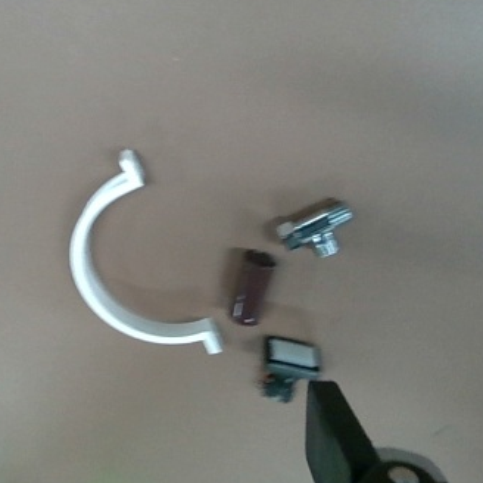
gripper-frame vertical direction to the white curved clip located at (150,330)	Down.
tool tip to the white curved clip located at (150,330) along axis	0.349 metres.
